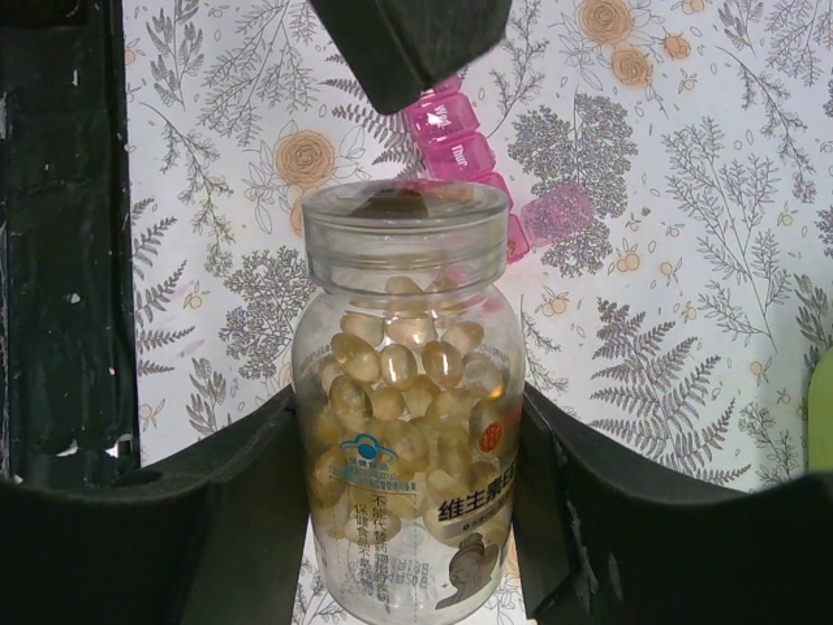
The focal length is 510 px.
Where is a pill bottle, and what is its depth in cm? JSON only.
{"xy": [409, 361], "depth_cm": 8.9}
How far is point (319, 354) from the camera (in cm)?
9.4
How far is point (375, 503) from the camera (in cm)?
9.7
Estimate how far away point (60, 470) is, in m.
0.305
